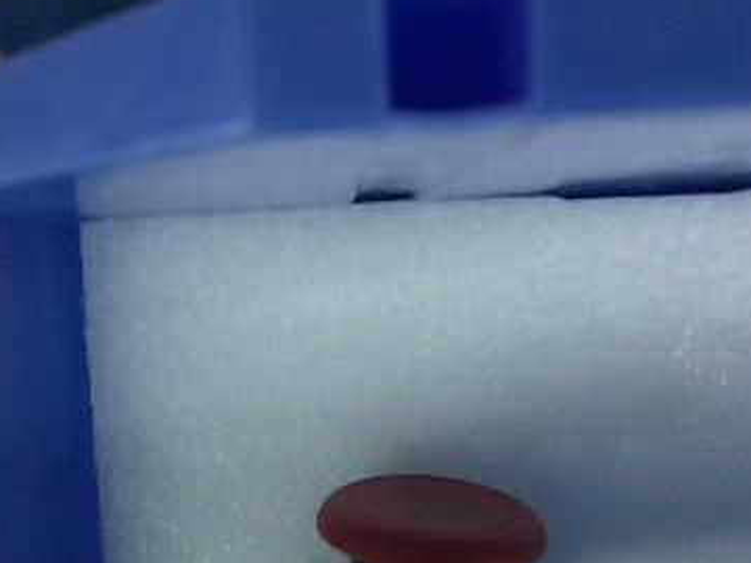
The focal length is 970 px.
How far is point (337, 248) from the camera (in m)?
0.18
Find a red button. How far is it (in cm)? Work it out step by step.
Position in the image: (423, 536)
Edges: (323, 537), (544, 537)
Size in pixels = 544 - 323 = 221 px
Physical size ≈ 3.8 cm
Depth = focal length · physical size / size in pixels = 970 · 3.8 / 221 = 16.7 cm
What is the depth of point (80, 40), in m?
0.08
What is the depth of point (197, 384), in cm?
18.1
